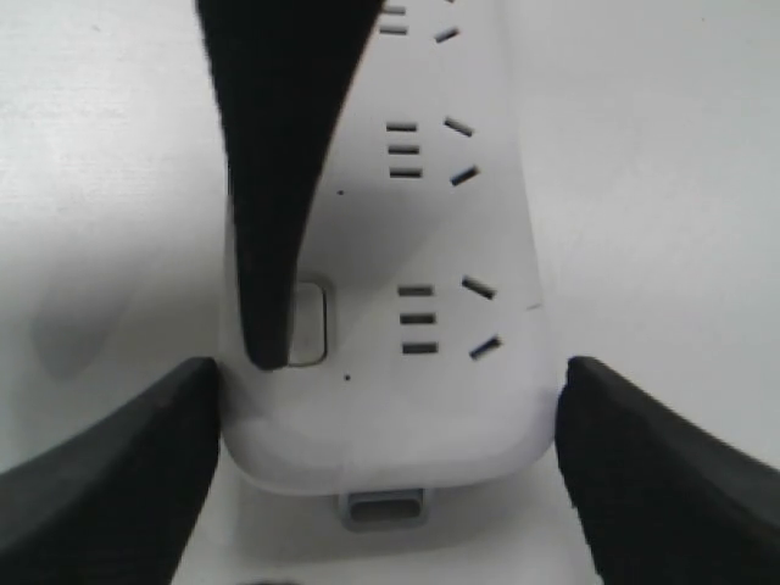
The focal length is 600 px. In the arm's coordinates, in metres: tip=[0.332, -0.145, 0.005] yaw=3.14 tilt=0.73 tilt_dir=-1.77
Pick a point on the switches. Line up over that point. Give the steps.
Switches: pixel (307, 322)
Spot straight below the gripper: (396, 425)
Gap right in the image ≈ -0.018 m
Gap up in the image ≈ 0.020 m
Image right, in the arm's axes = (cos(yaw), sin(yaw)) = (cos(3.14), sin(3.14)) = (-1.000, 0.002)
Image up, in the arm's axes = (-sin(yaw), cos(yaw)) = (-0.002, -1.000)
Move = gap right × image right + gap up × image up = -0.018 × (-1.000, 0.002) + 0.020 × (-0.002, -1.000) = (0.018, -0.020) m
Target = tip + move = (0.332, -0.145) + (0.018, -0.020) = (0.350, -0.165) m
Distance to move = √(0.018² + (-0.020)²) = 0.027 m
Lined up before moving (within 0.02 m)? 0.027 ≥ 0.02, so no
